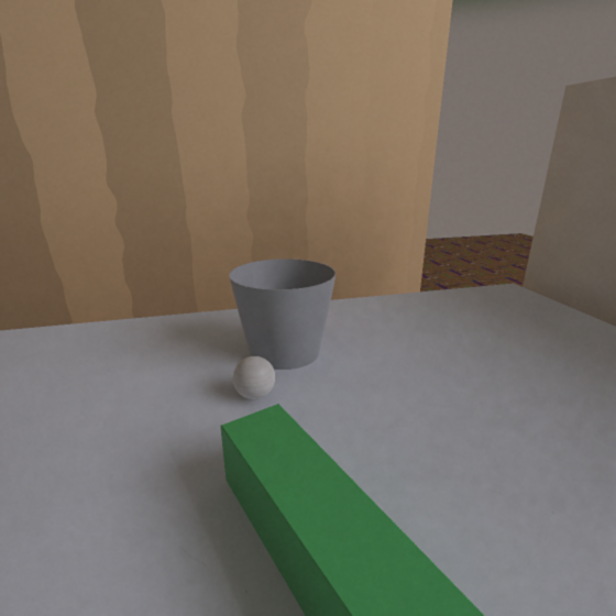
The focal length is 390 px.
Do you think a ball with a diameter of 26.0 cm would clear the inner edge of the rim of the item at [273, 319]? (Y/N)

N

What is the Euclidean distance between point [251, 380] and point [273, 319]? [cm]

7.2 cm

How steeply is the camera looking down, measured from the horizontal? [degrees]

22 deg

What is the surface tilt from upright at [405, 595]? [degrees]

90 deg

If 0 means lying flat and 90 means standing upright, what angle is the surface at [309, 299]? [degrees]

81 deg

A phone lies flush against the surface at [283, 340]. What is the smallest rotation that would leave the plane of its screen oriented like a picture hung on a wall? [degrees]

10 deg

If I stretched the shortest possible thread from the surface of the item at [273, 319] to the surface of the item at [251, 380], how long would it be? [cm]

2.8 cm

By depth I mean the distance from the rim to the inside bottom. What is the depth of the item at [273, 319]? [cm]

9.7 cm

